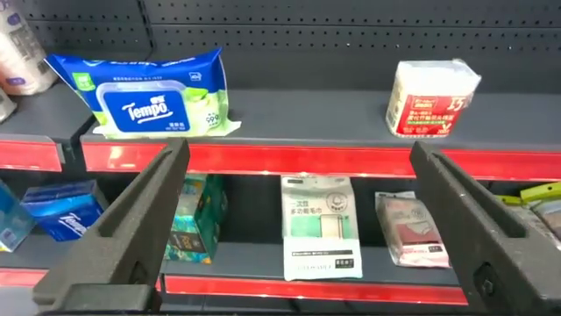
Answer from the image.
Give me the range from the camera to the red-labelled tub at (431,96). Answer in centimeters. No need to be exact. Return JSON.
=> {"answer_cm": 34}
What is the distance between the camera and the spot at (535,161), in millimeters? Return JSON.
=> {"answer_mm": 369}
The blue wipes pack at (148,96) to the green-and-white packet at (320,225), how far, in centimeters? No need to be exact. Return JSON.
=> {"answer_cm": 46}
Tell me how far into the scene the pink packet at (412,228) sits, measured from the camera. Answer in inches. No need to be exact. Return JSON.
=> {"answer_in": 28}
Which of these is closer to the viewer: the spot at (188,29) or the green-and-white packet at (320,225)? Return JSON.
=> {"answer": "spot at (188,29)"}
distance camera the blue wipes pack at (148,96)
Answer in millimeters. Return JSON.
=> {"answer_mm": 335}
